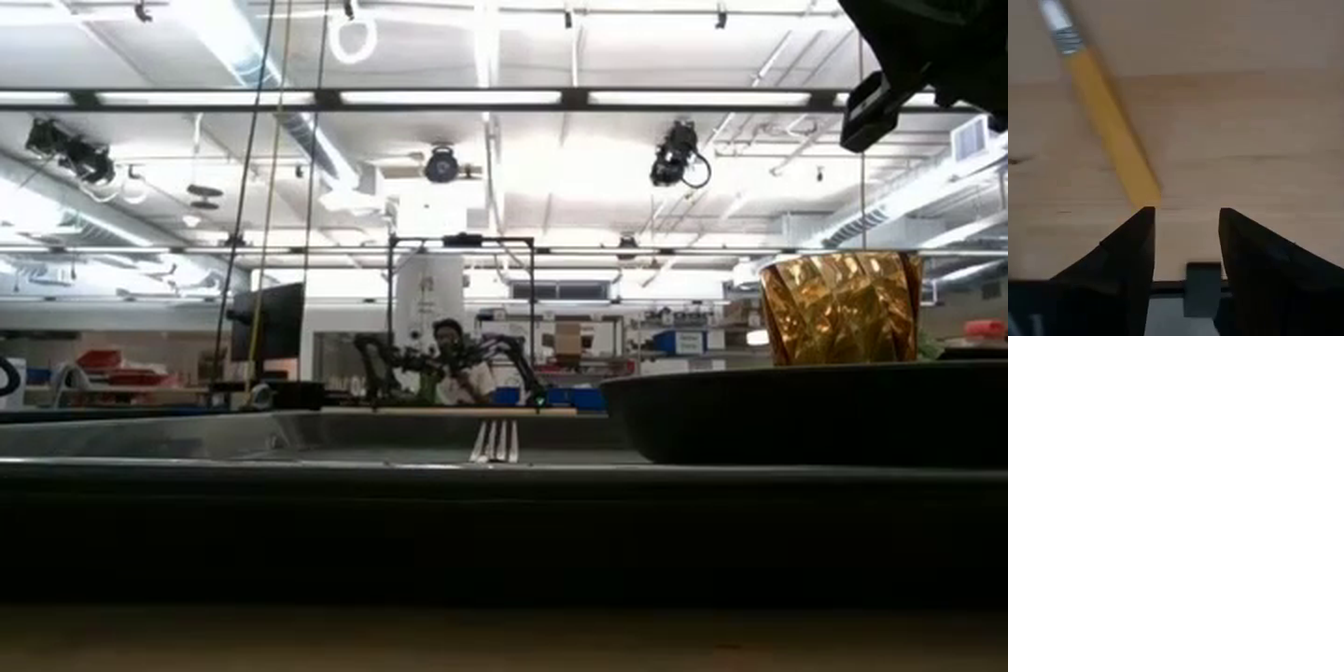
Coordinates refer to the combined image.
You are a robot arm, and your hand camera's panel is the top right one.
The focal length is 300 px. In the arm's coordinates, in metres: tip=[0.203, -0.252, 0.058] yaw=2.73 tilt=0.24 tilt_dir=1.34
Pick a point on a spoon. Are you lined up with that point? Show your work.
Spoon: at (1107, 126)
Where the gripper would land: (1176, 135)
Gap right in the picture ≈ -0.037 m
Gap up in the picture ≈ 0.009 m
Picture right, in the arm's axes = (cos(yaw), sin(yaw)) = (cos(2.73), sin(2.73)) = (-0.916, 0.400)
Picture up, in the arm's axes = (-sin(yaw), cos(yaw)) = (-0.400, -0.916)
Move = gap right × picture right + gap up × picture up = -0.037 × (-0.916, 0.400) + 0.009 × (-0.400, -0.916) = (0.030, -0.023) m
Goal = tip + move = (0.203, -0.252) + (0.030, -0.023) = (0.233, -0.275) m
Distance to move = √(0.030² + (-0.023)²) = 0.038 m
Lined up (within 0.02 m)? 0.038 ≥ 0.02, so no
